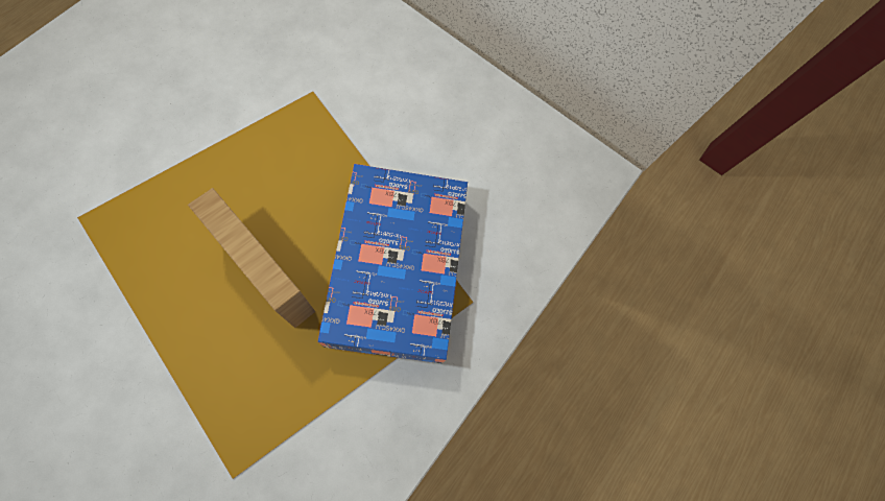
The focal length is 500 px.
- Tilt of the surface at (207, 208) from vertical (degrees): 90°
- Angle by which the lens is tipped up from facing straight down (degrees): 19°
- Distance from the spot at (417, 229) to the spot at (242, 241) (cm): 19.9 cm
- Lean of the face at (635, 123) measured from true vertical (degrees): 0°
